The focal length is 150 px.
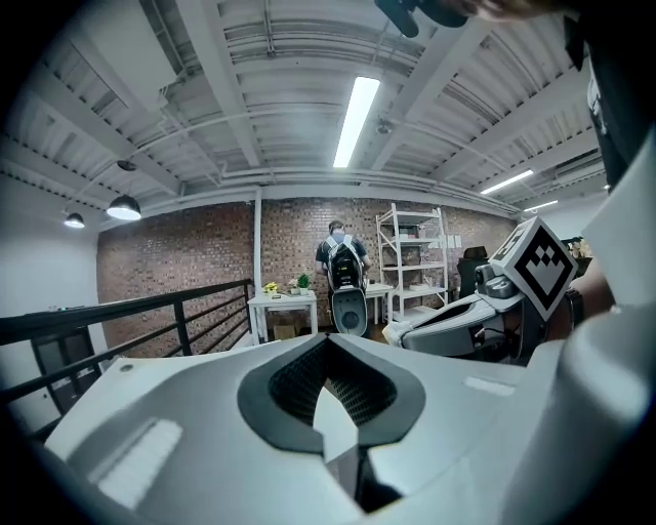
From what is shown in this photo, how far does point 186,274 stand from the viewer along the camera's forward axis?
7.302ft

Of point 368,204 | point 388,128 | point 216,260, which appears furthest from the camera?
point 368,204

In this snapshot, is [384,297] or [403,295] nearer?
[403,295]

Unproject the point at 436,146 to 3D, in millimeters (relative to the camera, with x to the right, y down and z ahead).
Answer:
(1853, -1973, 1974)

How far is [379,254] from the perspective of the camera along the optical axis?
277.7 centimetres

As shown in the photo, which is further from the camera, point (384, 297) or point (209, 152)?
point (384, 297)

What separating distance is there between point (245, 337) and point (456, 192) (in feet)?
16.270

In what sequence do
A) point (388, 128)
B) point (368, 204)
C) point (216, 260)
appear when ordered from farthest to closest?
point (368, 204), point (216, 260), point (388, 128)

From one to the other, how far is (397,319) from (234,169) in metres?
3.799

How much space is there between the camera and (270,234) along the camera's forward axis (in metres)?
2.514

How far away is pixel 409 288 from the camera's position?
2495 mm

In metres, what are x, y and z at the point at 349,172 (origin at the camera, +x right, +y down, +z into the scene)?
(0.345, -1.454, 2.343)

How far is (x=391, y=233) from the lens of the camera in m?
2.814

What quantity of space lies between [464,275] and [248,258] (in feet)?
11.101

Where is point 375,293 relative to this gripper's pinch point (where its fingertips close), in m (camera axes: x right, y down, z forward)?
(0.686, 0.428, 2.072)

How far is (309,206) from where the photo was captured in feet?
8.658

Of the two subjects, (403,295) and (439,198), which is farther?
(439,198)

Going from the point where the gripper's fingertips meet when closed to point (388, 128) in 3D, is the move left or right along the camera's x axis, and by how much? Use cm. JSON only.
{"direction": "right", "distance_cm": 58.8}

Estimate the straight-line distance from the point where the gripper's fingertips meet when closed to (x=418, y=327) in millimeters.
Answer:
112

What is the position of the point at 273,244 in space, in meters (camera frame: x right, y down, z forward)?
(-0.921, -0.275, 2.511)

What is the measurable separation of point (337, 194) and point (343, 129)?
1.484 m

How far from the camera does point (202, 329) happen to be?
2206 mm

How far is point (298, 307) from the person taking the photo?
178.1cm

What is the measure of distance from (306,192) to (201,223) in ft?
6.623

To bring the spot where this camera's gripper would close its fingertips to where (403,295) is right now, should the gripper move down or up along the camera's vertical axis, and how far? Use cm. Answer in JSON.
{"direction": "down", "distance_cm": 46.7}

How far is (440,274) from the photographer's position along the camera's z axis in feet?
9.748

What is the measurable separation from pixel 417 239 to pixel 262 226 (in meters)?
2.536
